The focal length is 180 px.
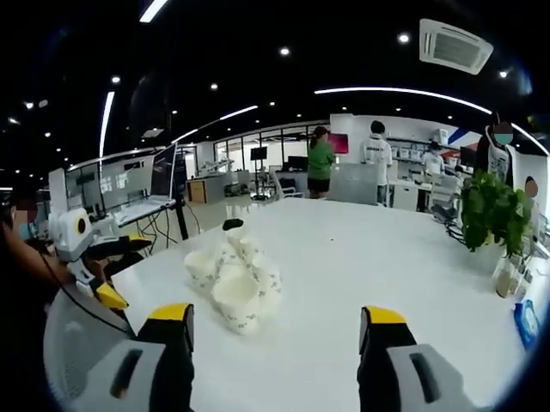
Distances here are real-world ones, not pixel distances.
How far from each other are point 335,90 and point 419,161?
2.793 metres

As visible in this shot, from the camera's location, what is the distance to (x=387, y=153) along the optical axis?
72.52 inches

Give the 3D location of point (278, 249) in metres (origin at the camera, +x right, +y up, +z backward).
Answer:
(0.009, -0.092, -0.566)

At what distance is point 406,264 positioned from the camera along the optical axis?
15.99 inches

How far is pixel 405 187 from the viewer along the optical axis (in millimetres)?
2149

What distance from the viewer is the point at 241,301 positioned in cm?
24.5

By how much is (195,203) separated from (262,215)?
4232 millimetres

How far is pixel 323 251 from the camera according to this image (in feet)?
1.749

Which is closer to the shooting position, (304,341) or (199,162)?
(304,341)

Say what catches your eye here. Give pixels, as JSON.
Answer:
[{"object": "blue packet", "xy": [524, 314]}]

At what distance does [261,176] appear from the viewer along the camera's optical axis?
16.375 feet

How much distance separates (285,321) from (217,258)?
227mm

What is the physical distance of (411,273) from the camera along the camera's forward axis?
1.200 ft

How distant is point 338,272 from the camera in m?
0.423

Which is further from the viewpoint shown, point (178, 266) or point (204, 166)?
point (204, 166)

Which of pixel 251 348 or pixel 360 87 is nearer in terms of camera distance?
pixel 251 348

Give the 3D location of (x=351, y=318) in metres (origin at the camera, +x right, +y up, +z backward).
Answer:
(0.138, -0.182, -0.276)

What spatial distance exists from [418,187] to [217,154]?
538.7 cm
